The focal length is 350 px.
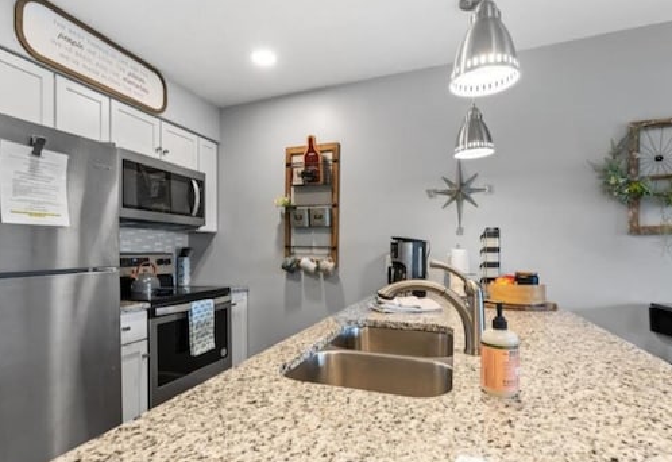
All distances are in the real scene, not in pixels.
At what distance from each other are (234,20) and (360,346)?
5.24 feet

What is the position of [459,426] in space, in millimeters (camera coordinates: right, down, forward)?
(194, 311, 550)

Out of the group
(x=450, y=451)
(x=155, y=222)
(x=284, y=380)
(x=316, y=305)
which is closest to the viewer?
(x=450, y=451)

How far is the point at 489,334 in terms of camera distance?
26.6 inches

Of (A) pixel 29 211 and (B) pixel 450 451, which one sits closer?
(B) pixel 450 451

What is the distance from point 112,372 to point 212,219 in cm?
151

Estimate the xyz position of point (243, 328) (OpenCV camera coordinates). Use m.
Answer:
(-0.71, 0.75, 2.57)

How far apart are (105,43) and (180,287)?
5.16ft

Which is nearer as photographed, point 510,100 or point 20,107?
point 20,107

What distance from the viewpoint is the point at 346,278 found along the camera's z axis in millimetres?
2468

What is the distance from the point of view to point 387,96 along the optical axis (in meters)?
2.47

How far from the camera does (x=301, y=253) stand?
2.58m

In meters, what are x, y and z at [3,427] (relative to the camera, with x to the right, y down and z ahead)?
(-1.05, 0.62, 1.00)

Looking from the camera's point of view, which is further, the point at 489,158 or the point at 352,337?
the point at 489,158

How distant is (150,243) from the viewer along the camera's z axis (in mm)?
2440

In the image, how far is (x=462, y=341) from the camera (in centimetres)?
114

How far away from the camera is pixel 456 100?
2.32m

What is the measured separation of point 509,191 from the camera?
2202 millimetres

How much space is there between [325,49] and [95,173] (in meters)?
1.42

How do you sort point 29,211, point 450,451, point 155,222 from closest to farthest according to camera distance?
point 450,451 < point 29,211 < point 155,222

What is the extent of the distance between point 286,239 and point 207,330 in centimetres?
87

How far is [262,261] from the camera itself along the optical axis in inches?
105

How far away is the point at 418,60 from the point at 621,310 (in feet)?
6.04
